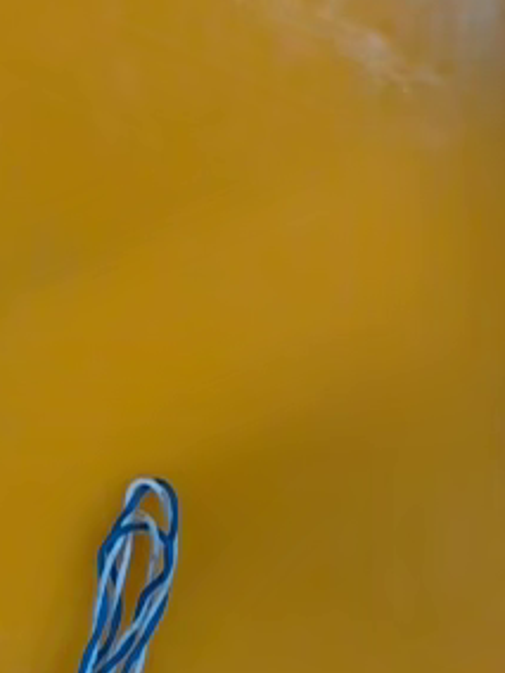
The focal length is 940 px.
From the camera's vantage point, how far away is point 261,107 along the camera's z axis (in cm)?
14.9

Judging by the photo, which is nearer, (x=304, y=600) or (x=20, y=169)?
(x=20, y=169)

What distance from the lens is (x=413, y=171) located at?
15.5 centimetres

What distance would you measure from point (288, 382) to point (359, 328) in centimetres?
1.5

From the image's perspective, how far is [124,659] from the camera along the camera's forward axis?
0.158 meters

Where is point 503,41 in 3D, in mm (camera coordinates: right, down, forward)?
(40, -47, 155)

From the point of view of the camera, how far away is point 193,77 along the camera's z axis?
0.146 metres

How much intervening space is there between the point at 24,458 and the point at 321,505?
50mm

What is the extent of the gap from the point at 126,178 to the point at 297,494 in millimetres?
60

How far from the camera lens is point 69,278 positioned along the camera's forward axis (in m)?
0.147

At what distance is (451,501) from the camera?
0.166 meters

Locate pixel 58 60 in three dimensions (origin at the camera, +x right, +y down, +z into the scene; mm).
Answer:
(-30, -43, 142)

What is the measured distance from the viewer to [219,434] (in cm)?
15.6

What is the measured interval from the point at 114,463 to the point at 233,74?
65 mm

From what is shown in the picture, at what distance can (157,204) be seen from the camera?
14.8 centimetres

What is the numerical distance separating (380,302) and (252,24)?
1.93 inches

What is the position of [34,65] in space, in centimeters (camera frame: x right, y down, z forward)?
(-3.4, -4.2, 14.1)

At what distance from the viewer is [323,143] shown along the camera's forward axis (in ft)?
0.497

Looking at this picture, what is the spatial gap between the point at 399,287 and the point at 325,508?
3.9cm
